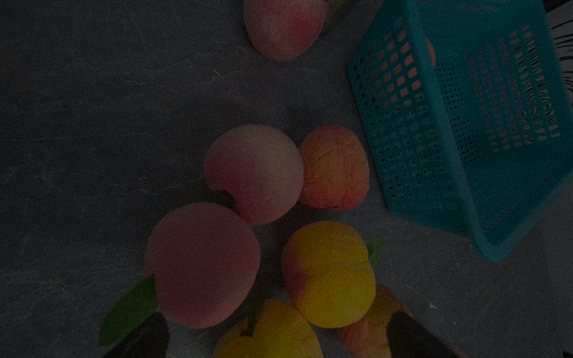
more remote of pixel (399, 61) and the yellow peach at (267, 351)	pixel (399, 61)
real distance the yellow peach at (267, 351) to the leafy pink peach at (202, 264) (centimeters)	6.7
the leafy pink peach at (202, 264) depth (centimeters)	12.1
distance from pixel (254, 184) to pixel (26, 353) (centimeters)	16.8
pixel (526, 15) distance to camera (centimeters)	37.4
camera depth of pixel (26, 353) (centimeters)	12.9
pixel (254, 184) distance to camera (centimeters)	14.9
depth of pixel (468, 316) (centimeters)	35.0
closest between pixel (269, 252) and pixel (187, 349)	pixel (187, 349)
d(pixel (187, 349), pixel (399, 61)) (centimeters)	28.7
